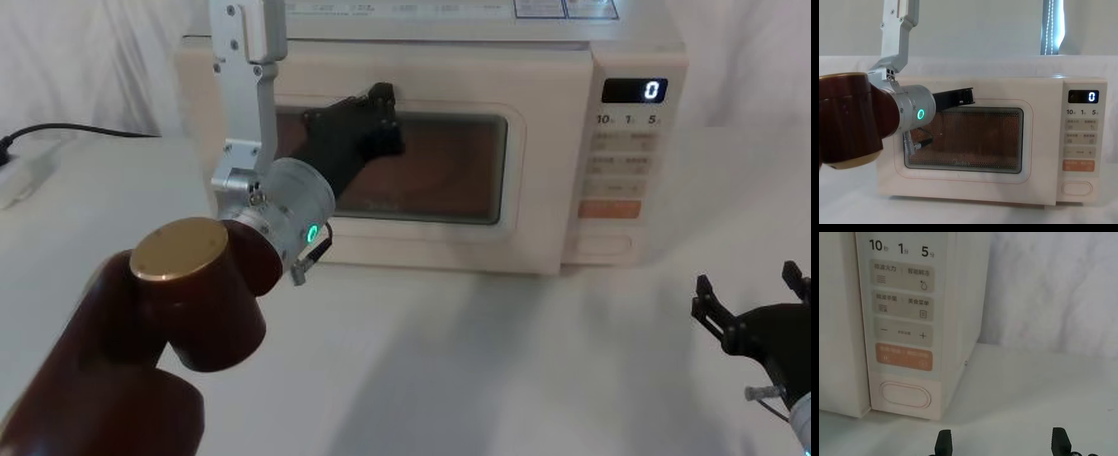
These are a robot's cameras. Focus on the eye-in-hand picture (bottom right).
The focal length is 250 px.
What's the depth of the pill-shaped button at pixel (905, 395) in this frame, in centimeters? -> 27.5 centimeters
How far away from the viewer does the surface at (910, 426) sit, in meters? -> 0.290 meters
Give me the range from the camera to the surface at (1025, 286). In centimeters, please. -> 55.2 centimeters
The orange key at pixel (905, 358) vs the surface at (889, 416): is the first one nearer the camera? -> Yep
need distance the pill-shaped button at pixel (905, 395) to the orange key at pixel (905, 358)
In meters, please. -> 0.045 meters
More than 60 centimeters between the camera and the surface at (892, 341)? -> Nope
